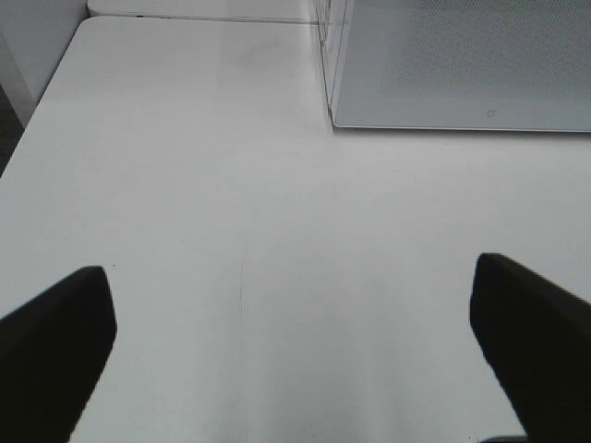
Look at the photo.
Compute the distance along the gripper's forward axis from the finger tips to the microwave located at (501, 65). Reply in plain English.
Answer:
Roughly 38.2cm ahead of the tips.
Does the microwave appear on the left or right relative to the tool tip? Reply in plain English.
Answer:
My answer: right.
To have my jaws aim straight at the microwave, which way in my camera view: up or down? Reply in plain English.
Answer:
The gripper should go up.
